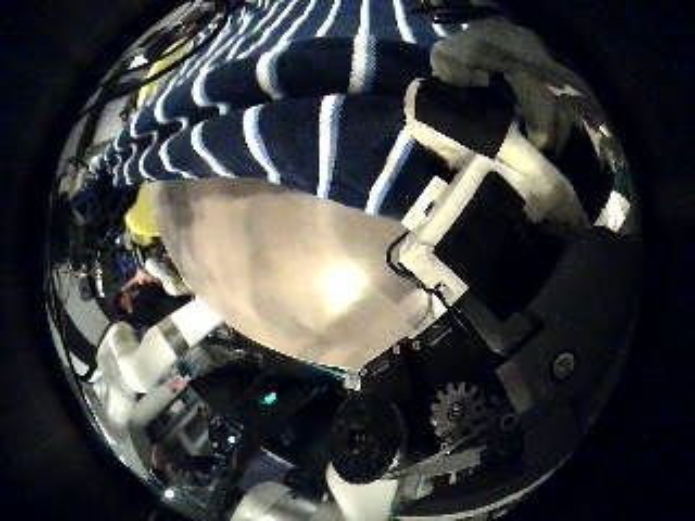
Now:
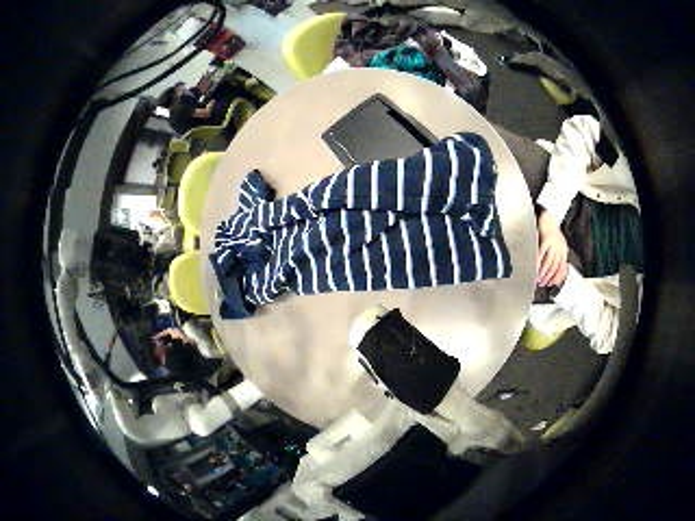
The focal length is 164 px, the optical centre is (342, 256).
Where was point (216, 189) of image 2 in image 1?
out of view
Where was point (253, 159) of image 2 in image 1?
out of view
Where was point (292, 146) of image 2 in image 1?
out of view
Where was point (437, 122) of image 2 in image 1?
out of view
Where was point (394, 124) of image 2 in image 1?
out of view
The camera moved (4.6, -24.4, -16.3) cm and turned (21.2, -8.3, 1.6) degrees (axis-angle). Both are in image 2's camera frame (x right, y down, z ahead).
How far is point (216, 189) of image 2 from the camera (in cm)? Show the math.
Match in image 1: out of view, so can't triangulate
Depth by eye ≈ 45.6 cm
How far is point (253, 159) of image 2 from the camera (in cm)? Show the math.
Match in image 1: out of view, so can't triangulate
Depth by eye ≈ 35.7 cm
